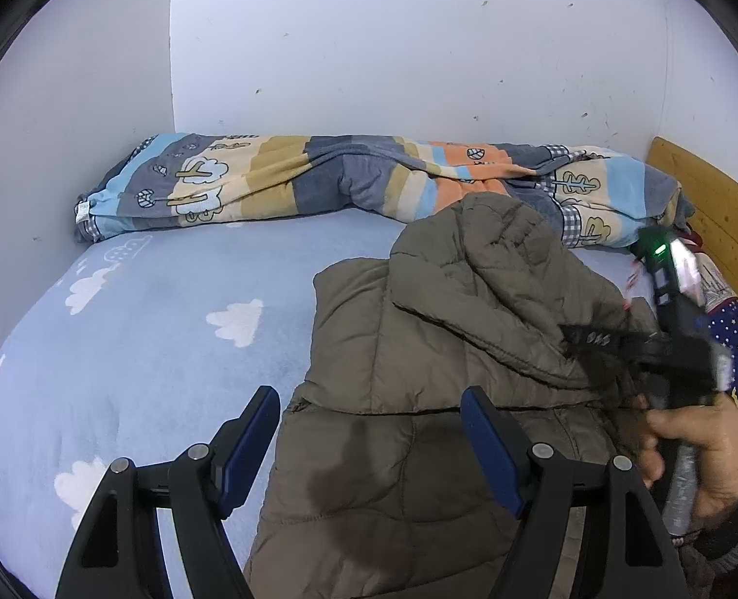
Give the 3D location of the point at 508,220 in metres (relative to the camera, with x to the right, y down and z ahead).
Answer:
(0.145, -0.083, 0.282)

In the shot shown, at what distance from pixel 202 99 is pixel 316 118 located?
1.450 ft

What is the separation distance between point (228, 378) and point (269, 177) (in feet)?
1.286

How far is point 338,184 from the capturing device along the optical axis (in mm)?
543

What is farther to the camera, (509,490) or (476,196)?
(476,196)

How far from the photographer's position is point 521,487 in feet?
0.197

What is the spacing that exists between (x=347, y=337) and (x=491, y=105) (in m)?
0.947

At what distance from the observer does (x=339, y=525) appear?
155mm

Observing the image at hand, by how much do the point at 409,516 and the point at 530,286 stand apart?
0.683 feet

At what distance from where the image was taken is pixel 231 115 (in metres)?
0.819

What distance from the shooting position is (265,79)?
74.5 centimetres

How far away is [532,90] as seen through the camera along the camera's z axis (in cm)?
71.1

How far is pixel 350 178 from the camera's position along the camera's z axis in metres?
0.534

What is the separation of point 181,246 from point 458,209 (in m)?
0.486

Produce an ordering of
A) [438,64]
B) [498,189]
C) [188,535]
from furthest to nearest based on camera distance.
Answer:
[438,64] → [498,189] → [188,535]

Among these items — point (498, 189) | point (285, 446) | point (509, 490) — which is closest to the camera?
point (509, 490)

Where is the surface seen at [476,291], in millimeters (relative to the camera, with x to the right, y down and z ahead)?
(96, -8, 257)

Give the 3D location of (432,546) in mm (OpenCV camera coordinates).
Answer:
(42, 164, 146)

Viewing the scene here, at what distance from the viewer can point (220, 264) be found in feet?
1.441

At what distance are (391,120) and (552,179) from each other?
1.748 ft

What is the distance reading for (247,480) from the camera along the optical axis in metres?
0.073
